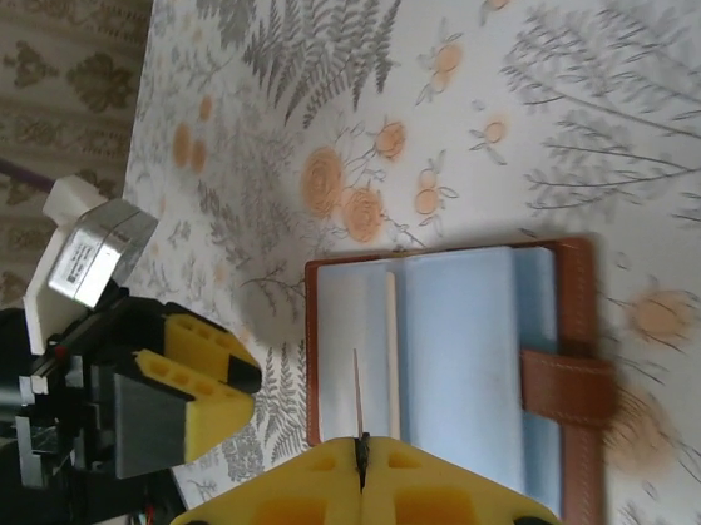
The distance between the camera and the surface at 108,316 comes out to 25 cm.
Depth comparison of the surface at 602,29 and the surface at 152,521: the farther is the surface at 152,521.
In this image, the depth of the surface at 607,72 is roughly 16 cm.
